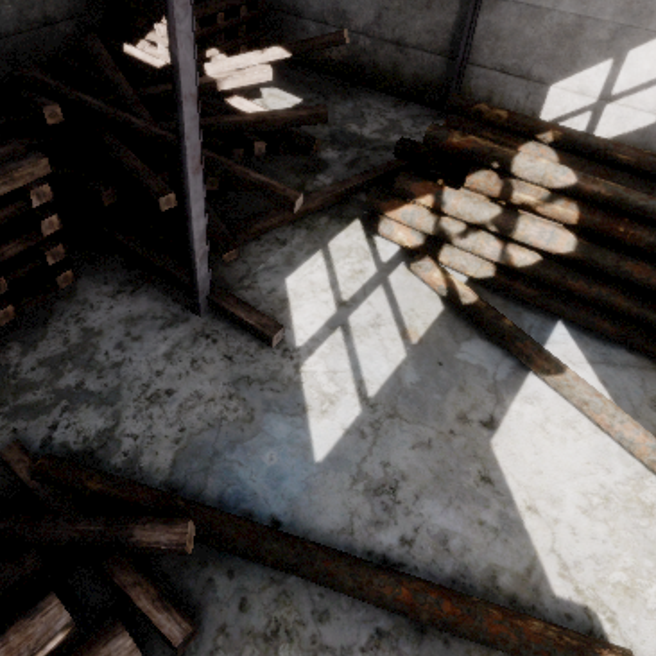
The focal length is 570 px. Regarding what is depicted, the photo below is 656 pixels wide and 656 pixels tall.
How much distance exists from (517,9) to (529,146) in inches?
171

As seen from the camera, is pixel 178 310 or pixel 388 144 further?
pixel 388 144

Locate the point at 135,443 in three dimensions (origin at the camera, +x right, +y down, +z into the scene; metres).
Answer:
(-2.13, 1.24, 6.28)

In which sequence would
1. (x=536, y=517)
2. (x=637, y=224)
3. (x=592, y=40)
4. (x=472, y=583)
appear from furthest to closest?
(x=592, y=40)
(x=637, y=224)
(x=536, y=517)
(x=472, y=583)

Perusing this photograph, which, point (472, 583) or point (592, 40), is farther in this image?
point (592, 40)

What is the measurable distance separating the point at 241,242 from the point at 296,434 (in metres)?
3.49

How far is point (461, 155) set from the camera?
8.09 m

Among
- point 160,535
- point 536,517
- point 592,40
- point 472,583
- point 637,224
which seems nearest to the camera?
point 160,535

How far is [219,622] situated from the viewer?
5.22 m

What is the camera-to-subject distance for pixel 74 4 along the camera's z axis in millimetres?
11915

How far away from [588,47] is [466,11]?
239cm

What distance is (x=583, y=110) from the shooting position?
11.0 metres

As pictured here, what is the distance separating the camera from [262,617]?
529 centimetres

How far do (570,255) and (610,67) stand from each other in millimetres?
4938

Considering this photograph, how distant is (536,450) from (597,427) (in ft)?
2.87

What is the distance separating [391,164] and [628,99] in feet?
14.5

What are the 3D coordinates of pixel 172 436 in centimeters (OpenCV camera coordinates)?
(-174, 117, 639)

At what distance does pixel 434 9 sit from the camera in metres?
11.3

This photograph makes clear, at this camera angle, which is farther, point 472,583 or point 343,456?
point 343,456

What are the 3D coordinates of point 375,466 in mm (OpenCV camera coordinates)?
(474, 1448, 6409)

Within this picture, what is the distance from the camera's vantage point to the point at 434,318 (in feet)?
26.4

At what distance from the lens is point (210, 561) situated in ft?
18.2

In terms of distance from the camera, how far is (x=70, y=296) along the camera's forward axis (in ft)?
25.2
